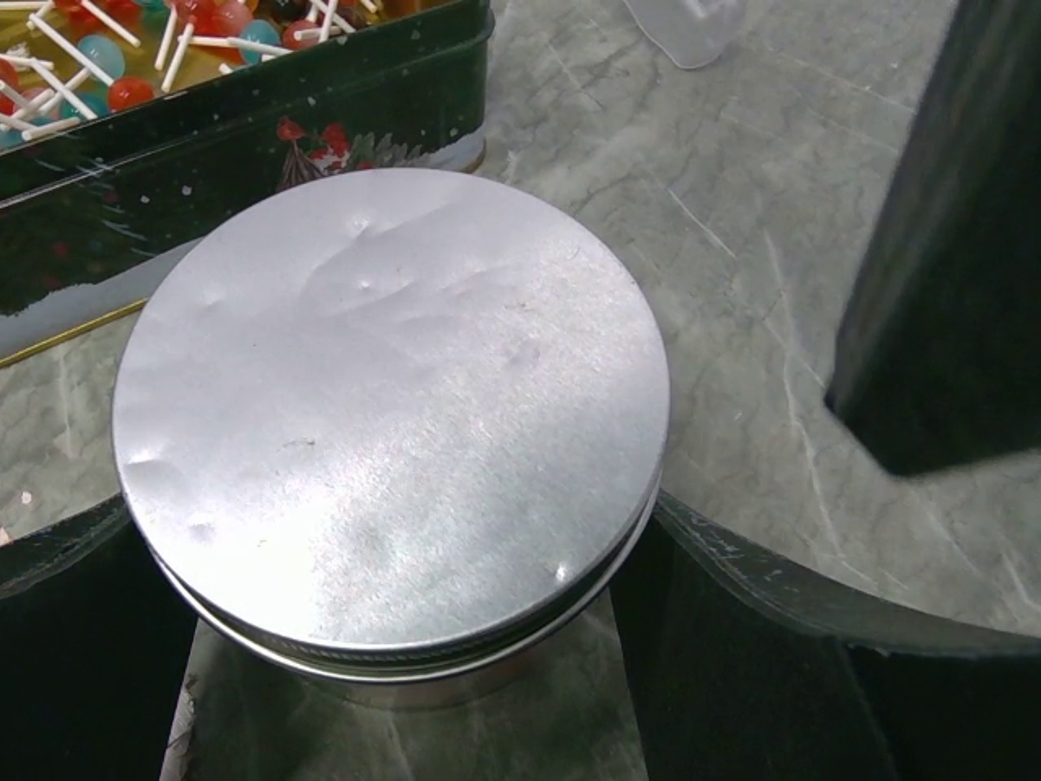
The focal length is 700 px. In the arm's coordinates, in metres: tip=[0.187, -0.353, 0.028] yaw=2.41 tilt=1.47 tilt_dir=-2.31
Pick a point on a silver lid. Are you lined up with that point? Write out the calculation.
Silver lid: at (386, 407)
Going straight down, the gripper lands at: (412, 477)
Gap right in the picture ≈ -0.002 m
Gap up in the picture ≈ -0.015 m (measured in the arm's xy plane; from this camera angle, the point appears above the landing spot)
Picture right, in the arm's axes = (cos(yaw), sin(yaw)) = (cos(2.41), sin(2.41)) = (-0.744, 0.668)
Picture up, in the arm's axes = (-sin(yaw), cos(yaw)) = (-0.668, -0.744)
Move = gap right · picture right + gap up · picture up = -0.002 · (-0.744, 0.668) + (-0.015) · (-0.668, -0.744) = (0.012, 0.010) m
Target = tip + move = (0.187, -0.353) + (0.012, 0.010) = (0.199, -0.343) m
Length of the move = √(0.012² + 0.010²) = 0.016 m
Lined up (within 0.02 m)? 0.016 < 0.02, so yes
